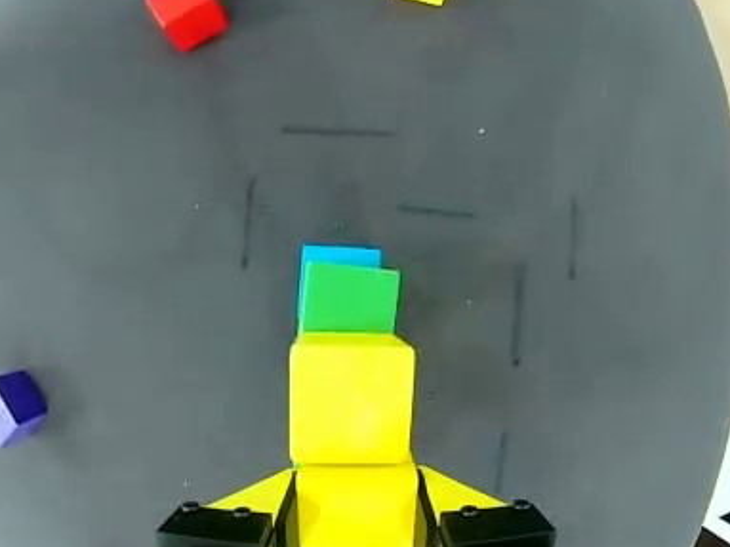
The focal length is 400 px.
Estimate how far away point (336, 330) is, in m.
0.120
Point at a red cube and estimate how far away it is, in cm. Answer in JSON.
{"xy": [187, 8], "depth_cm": 13.3}
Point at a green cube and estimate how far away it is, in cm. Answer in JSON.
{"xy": [347, 298], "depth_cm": 11.9}
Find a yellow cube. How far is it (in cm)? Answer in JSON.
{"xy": [351, 378], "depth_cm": 8.6}
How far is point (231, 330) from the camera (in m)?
0.175
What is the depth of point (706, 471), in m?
0.202
